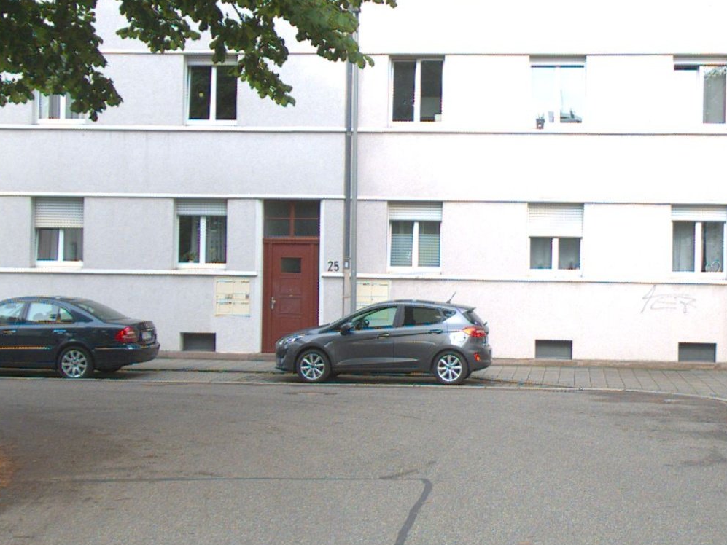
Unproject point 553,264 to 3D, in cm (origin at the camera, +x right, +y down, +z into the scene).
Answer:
(408, -16, 2497)

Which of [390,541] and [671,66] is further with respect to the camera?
[671,66]

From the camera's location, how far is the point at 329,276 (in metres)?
25.6

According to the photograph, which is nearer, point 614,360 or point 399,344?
point 399,344

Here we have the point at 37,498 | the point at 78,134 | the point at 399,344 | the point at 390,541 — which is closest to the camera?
the point at 390,541

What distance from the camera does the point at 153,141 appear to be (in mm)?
26327

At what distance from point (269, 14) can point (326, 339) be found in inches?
384

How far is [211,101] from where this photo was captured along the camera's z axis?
26229 millimetres

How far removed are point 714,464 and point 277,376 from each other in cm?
1301

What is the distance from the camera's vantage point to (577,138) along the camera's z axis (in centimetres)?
2479

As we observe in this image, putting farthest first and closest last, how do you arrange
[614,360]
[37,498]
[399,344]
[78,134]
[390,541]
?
[78,134] > [614,360] > [399,344] > [37,498] > [390,541]

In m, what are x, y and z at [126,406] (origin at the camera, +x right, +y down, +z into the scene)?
(-3.27, 1.77, 16.72)

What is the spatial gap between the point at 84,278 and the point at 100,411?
10881 mm

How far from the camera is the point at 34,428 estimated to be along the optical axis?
14259 mm

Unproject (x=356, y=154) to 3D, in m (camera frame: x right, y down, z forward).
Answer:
(-0.14, -2.30, 24.26)

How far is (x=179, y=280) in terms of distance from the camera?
2618 cm

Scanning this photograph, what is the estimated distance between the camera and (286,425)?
14.0 metres

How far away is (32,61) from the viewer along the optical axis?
1505 cm

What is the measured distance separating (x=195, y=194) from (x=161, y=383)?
19.7ft

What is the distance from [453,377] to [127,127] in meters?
9.83

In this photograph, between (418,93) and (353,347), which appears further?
(418,93)

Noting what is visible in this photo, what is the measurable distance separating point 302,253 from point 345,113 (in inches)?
120

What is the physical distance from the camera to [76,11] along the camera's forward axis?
15.2 metres
